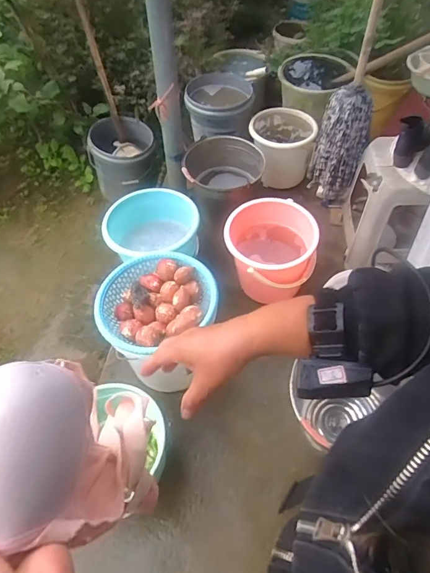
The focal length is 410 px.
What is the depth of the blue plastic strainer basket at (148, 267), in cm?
118.8
